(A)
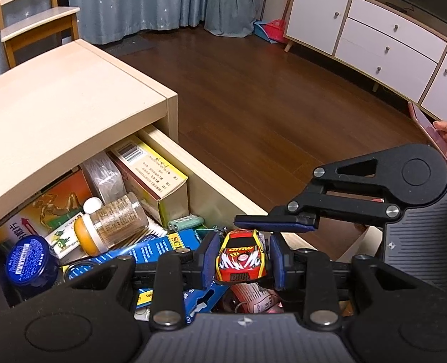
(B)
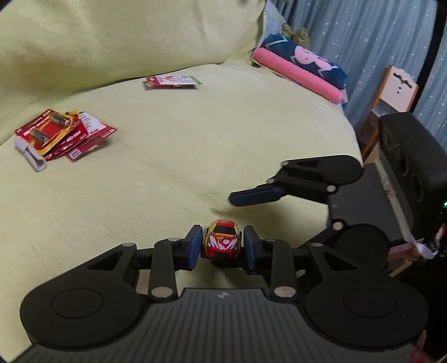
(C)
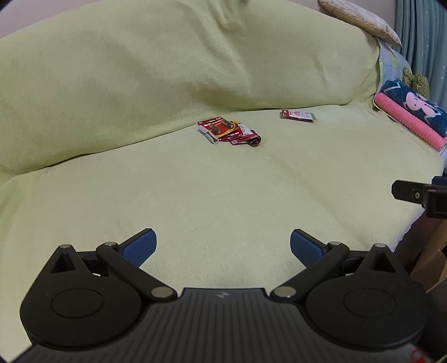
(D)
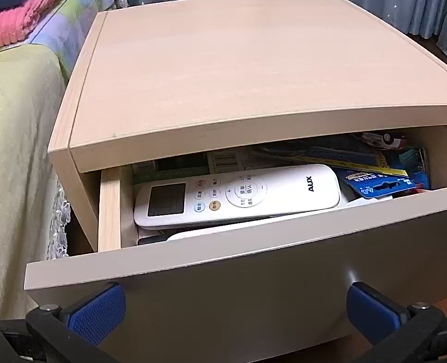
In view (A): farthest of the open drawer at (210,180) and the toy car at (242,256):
the open drawer
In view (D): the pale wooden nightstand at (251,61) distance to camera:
29.6 cm
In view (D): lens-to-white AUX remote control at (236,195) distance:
26.5 cm
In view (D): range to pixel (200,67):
28.8 cm
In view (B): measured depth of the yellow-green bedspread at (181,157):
26.4 cm
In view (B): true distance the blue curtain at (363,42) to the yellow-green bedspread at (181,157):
201.3 cm
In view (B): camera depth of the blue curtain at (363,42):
123.1 cm
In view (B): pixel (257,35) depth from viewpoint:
84.3 cm
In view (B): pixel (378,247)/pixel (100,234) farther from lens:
pixel (100,234)
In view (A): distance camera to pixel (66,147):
23.1 cm
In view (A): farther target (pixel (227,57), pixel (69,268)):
pixel (227,57)
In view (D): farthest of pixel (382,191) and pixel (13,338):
pixel (382,191)
